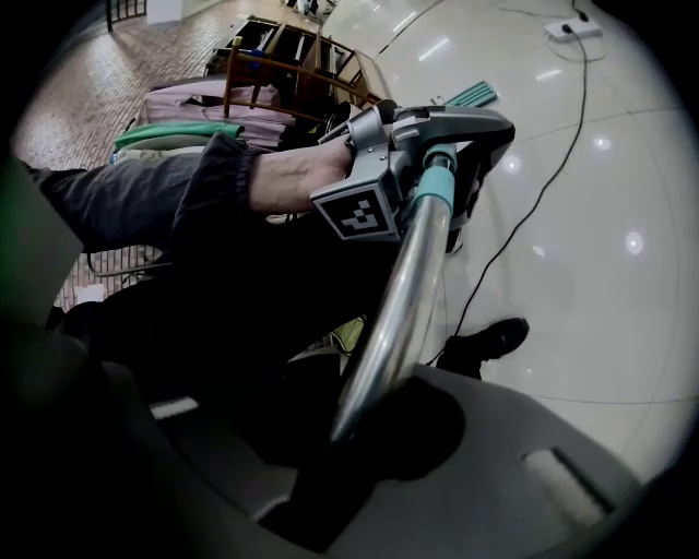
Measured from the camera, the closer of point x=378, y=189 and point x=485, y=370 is point x=378, y=189.
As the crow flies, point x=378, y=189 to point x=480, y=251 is 0.526 metres.
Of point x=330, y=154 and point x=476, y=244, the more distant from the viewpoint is point x=476, y=244.
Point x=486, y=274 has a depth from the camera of 0.437 metres.
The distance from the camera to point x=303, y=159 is 0.133 metres.
